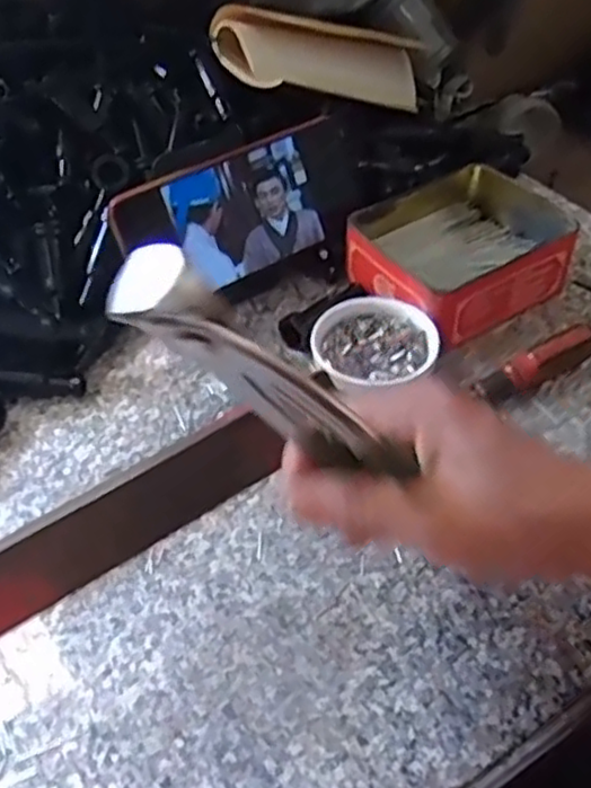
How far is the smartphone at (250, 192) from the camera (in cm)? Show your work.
Edge pixels: (122, 255), (353, 168)
Real size across the view ≈ 15.8 cm
Size in pixels = sqrt((353 - 122)^2 + (255 - 168)^2) = 247 px
Focal length ≈ 760 px
Distance from the camera = focal length * real size / size in pixels = 760 * 15.8 / 247 = 48.6 cm
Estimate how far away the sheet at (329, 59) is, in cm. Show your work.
Edge pixels: (208, 36), (414, 77)
Real size across the view ≈ 16.6 cm
Size in pixels = sqrt((414 - 208)^2 + (77 - 36)^2) = 210 px
Distance from the camera = focal length * real size / size in pixels = 760 * 16.6 / 210 = 60.1 cm
